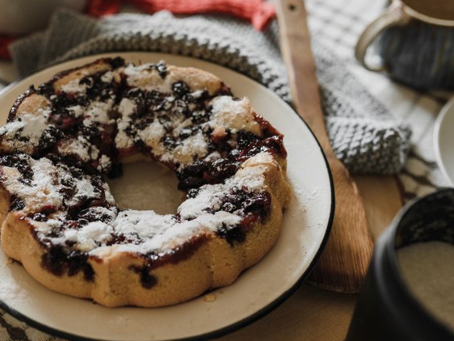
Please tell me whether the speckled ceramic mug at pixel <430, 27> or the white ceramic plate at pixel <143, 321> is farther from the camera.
The speckled ceramic mug is further.
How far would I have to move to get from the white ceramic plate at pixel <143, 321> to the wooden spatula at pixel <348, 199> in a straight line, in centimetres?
About 19.9 centimetres apart.
